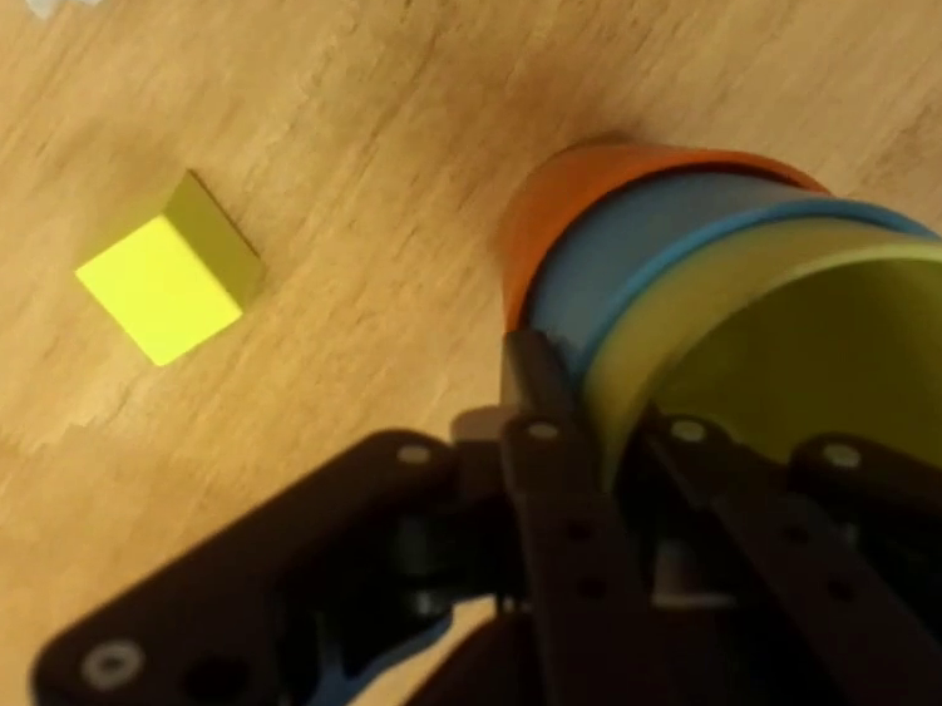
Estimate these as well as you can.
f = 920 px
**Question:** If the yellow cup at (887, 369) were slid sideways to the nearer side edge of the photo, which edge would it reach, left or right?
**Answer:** right

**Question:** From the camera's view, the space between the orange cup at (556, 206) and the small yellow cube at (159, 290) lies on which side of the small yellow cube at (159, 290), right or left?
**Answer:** right

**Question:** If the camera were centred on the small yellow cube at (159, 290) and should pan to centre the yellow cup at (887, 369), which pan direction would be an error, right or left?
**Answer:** left

